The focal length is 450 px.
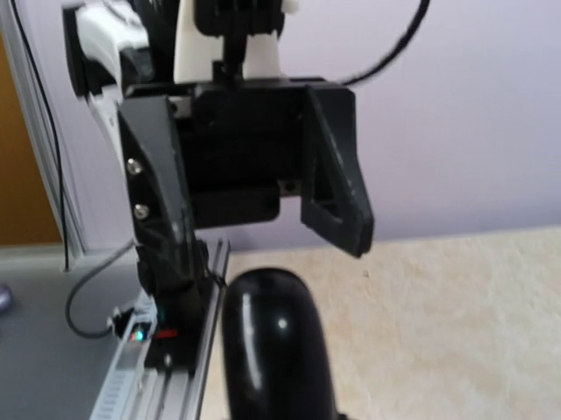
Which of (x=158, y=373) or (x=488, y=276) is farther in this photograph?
(x=488, y=276)

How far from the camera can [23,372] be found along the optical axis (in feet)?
1.806

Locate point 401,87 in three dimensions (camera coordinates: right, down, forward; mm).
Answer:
(203, -198, 694)

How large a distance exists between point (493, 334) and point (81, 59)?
2.016ft

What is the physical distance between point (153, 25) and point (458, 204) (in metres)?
0.683

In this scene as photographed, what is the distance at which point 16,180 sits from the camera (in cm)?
137.5

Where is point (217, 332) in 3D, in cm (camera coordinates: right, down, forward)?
(-8.1, 16.9, 60.5)

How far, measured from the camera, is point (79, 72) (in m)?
0.482

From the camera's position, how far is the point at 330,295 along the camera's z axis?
65.4 cm

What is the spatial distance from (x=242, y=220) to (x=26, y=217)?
58.87 inches

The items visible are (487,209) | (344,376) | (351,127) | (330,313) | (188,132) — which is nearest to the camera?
(351,127)

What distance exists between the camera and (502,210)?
798mm

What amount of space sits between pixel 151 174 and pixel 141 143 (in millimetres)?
13

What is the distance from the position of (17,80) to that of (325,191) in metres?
0.672

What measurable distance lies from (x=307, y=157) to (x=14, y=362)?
0.588 m

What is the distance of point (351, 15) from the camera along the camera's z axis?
25.23 inches

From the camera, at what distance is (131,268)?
770mm

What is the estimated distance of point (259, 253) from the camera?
0.775 meters

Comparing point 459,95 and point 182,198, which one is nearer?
point 182,198

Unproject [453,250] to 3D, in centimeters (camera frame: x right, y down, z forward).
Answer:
(29.8, 6.8, 72.0)

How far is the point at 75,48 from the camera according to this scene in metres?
0.468

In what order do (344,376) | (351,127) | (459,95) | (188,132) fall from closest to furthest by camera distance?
(351,127), (188,132), (344,376), (459,95)

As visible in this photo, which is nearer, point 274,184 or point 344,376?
point 274,184
